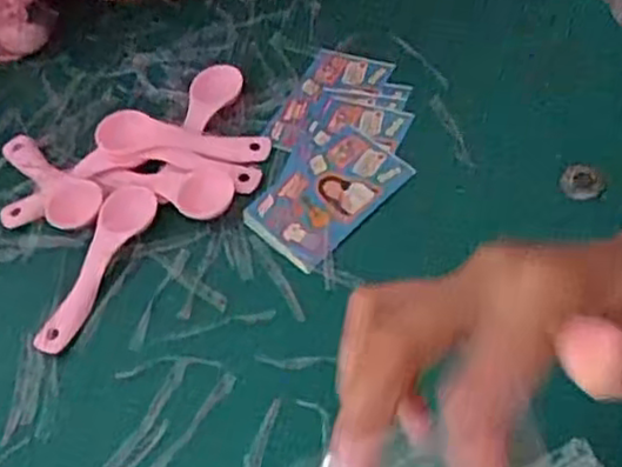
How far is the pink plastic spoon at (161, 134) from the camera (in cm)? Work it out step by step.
Edges: (94, 134), (271, 144)
Real size across the view ≈ 11.7 cm
Size in pixels = √((271 - 94)² + (144 - 134)²) = 177 px
Focal length ≈ 780 px
Depth = focal length × real size / size in pixels = 780 × 11.7 / 177 = 51.6 cm
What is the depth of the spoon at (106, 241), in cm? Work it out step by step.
Edges: (146, 187), (36, 350)
Real size across the view ≈ 11.8 cm
Size in pixels = √((146 - 36)² + (350 - 187)²) = 197 px
Depth = focal length × real size / size in pixels = 780 × 11.8 / 197 = 46.7 cm
